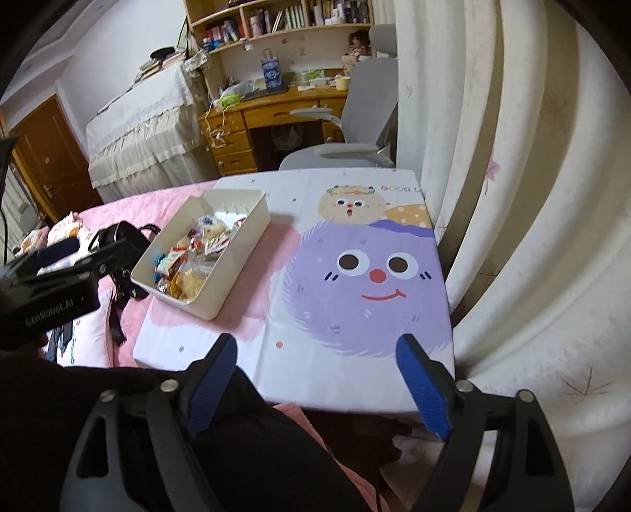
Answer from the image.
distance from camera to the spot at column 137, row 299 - 672 millimetres
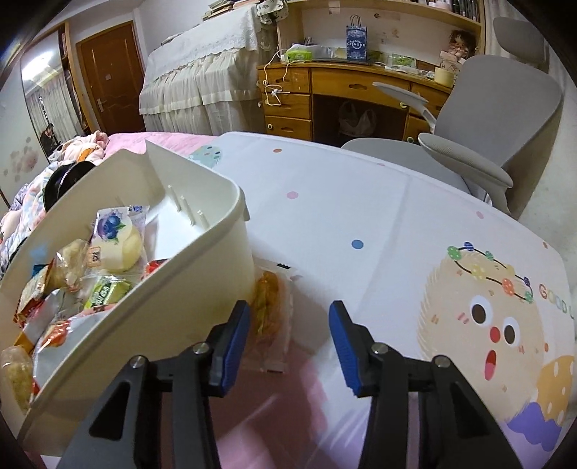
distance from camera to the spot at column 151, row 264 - 145 millimetres
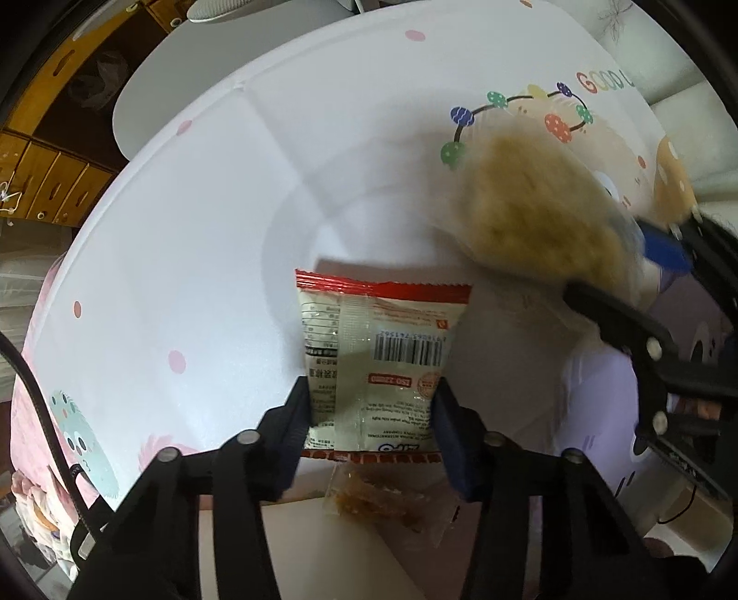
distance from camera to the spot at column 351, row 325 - 100 millimetres
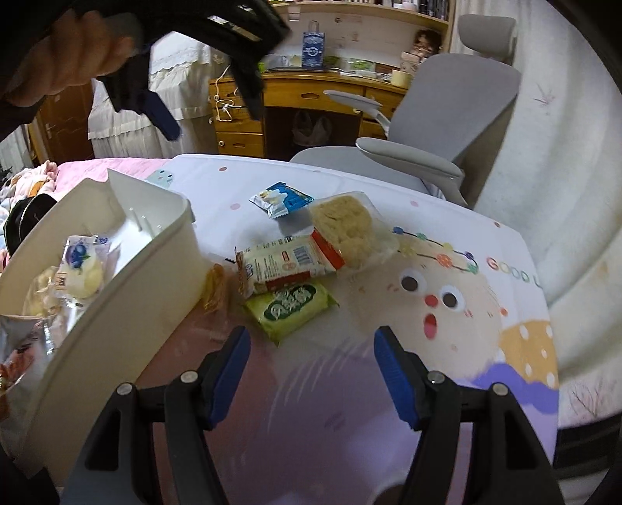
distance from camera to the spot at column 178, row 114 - 967 millimetres
